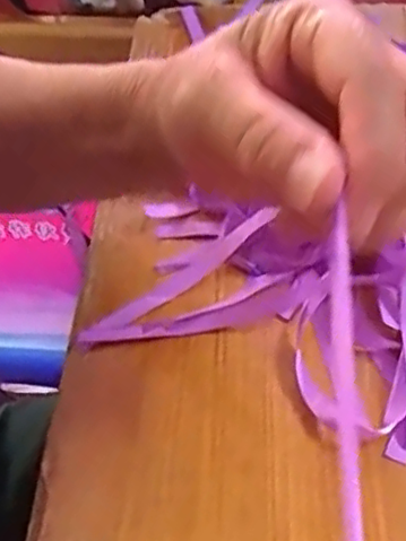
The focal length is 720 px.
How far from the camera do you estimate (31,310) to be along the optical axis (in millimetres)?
877

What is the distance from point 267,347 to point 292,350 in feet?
0.039

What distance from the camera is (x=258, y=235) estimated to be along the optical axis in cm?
37.6

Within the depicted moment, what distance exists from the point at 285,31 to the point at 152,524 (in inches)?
7.68

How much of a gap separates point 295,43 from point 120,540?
0.200 metres

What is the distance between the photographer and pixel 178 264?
37.8 cm

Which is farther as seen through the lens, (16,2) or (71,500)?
(16,2)

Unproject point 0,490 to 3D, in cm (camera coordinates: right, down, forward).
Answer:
(-12.1, 13.3, 45.7)

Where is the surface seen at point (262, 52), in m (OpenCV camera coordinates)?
(0.019, -0.069, 0.226)

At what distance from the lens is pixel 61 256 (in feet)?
2.743

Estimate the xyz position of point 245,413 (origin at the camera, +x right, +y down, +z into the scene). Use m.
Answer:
(0.019, 0.063, 0.322)

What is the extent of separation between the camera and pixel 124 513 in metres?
0.299

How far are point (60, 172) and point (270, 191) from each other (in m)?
0.146

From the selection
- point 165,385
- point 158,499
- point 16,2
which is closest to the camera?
point 158,499

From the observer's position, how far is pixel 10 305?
0.878 metres

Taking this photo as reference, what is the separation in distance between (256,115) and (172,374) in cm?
16.6

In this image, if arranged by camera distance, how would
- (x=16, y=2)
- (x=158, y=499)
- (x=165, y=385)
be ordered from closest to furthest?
(x=158, y=499), (x=165, y=385), (x=16, y=2)

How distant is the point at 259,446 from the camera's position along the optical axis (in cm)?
31.0

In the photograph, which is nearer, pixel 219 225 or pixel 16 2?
pixel 219 225

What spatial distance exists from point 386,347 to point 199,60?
0.544 ft

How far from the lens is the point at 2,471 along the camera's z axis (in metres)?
0.460

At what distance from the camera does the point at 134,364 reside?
345 millimetres
